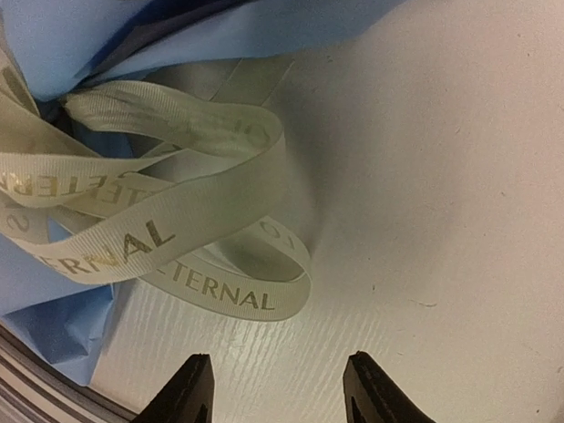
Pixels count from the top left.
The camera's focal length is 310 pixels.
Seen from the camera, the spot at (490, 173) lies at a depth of 14.4 cm.
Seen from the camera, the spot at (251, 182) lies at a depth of 9.1 cm.
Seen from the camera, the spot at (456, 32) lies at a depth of 13.6 cm.
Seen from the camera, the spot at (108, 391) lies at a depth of 17.0 cm.
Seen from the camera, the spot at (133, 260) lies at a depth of 7.8 cm.
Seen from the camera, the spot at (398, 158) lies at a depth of 14.6 cm.
